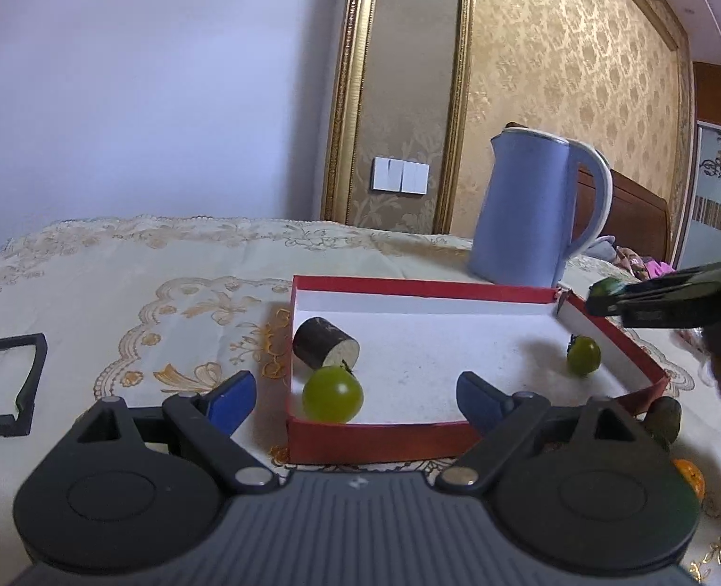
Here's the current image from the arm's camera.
Which is the far one, the blue kettle seen at (533, 207) or the green fruit seen at (333, 393)? blue kettle
Depth of the tray seen at (382, 437) from the viewer? Report lengths in inches. Just the number. 6.4
Is point (386, 62) more distant from the camera than 49in? (yes/no) no
I need to know which is nearer the camera, point (126, 154) or point (194, 218). point (194, 218)
If you measured from the camera, would point (421, 375) or point (477, 71) be closer? point (421, 375)
What's the depth of point (522, 335) in this frame? Report lengths in inches. Just the number. 13.0
